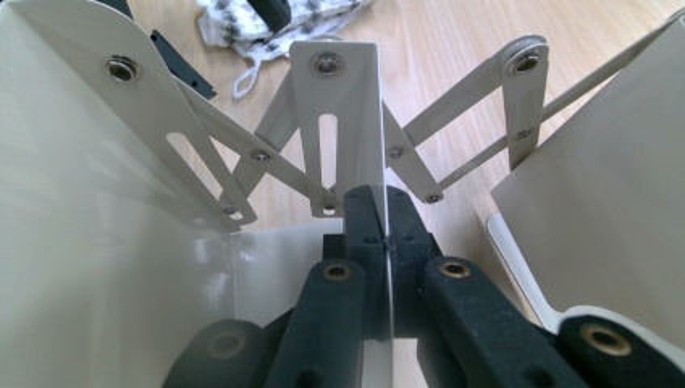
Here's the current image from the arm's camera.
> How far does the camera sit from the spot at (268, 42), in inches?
approximately 11.4 in
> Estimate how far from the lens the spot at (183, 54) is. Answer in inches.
approximately 11.6 in
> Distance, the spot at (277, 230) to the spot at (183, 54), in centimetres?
approximately 17.8 cm
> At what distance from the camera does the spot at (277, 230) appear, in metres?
approximately 0.234 m
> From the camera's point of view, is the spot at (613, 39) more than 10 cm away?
yes
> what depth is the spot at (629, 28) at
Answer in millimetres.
approximately 313 mm
